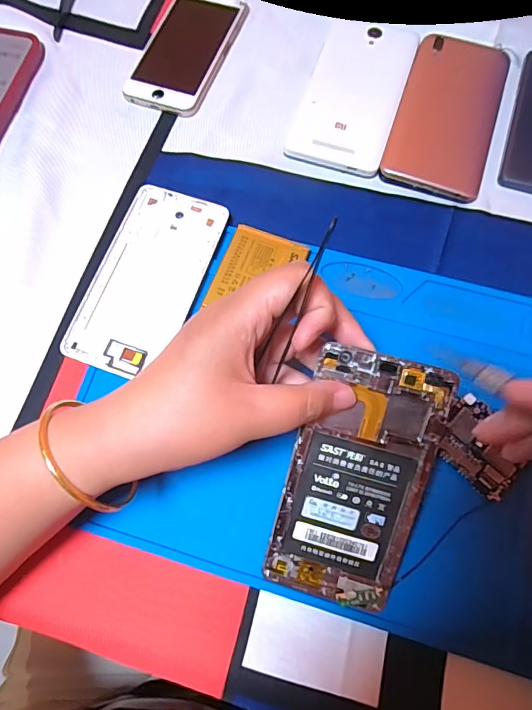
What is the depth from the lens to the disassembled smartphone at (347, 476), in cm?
24.2
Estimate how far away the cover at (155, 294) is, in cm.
32.1
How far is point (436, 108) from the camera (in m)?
0.355
